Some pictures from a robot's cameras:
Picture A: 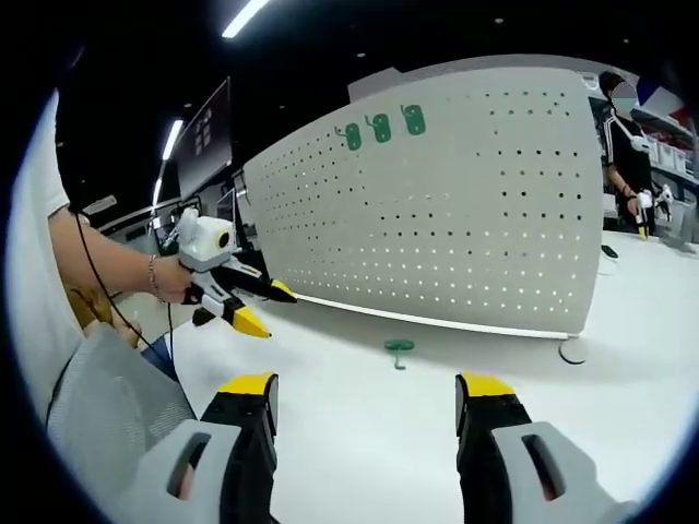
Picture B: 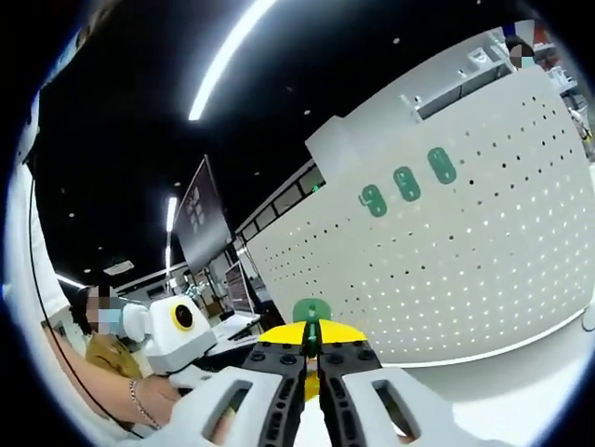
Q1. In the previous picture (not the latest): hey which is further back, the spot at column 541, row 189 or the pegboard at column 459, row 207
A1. the pegboard at column 459, row 207

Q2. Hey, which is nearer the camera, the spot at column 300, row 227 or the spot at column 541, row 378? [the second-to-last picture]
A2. the spot at column 541, row 378

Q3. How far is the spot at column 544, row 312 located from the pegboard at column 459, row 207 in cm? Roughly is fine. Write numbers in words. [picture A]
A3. nineteen centimetres

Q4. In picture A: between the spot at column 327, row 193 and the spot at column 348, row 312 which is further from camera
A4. the spot at column 348, row 312

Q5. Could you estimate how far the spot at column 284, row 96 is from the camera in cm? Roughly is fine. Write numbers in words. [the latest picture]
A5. two hundred three centimetres

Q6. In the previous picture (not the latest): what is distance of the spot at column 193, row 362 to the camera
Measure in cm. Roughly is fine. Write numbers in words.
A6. thirty-four centimetres

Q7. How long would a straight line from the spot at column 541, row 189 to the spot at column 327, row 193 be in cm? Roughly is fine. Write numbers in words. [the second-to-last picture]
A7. thirty-four centimetres

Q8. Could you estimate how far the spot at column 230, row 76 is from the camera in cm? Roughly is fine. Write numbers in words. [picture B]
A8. one hundred forty-four centimetres

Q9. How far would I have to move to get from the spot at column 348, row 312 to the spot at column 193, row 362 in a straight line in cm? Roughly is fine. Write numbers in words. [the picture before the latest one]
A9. thirty-four centimetres

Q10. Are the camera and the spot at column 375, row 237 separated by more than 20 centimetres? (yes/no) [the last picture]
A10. yes

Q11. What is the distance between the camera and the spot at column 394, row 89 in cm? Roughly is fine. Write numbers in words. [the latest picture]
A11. two hundred seven centimetres

